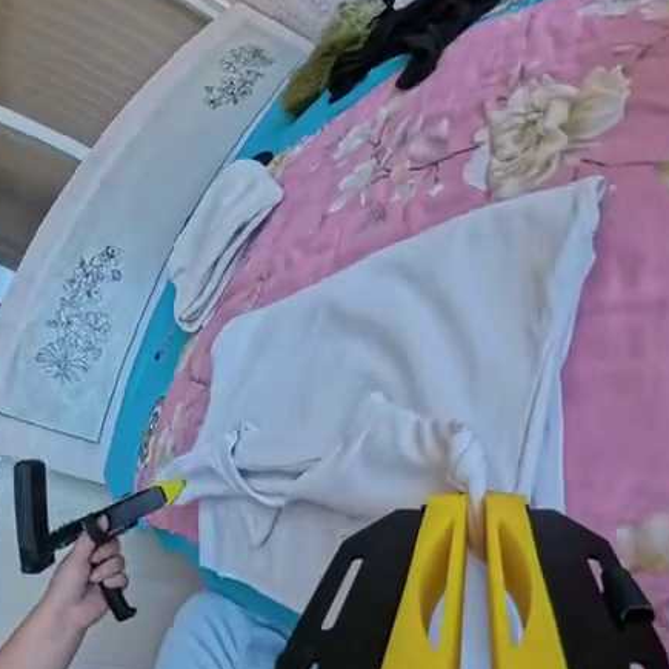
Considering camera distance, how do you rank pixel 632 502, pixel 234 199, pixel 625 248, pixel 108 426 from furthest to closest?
1. pixel 108 426
2. pixel 234 199
3. pixel 625 248
4. pixel 632 502

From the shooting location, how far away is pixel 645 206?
0.205 metres

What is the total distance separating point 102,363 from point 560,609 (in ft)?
4.455

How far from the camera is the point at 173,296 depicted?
124.2cm

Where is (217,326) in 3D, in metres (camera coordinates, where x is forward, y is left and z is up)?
(0.720, 0.188, 0.019)

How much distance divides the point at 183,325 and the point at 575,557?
80.9 cm

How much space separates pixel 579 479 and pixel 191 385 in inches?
24.46

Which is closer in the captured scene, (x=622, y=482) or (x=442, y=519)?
(x=442, y=519)

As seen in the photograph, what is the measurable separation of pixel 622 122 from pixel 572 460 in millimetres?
260

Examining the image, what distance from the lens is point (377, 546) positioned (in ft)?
0.289

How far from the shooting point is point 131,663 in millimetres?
1169

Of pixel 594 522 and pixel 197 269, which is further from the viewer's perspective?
pixel 197 269

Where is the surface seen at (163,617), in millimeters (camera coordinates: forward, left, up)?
(1297, 681, -912)

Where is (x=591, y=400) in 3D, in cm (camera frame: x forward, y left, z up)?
(17.5, -11.7, -2.5)

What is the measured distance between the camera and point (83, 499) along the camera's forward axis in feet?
3.993

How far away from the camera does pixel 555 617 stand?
0.190 ft

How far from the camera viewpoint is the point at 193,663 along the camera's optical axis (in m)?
0.375

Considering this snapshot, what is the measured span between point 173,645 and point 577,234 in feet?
1.849

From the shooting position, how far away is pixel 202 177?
4.829 feet

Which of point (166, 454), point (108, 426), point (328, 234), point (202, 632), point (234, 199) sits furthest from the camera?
point (108, 426)

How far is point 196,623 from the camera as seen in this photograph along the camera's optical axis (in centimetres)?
43.1

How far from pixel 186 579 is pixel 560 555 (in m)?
1.645
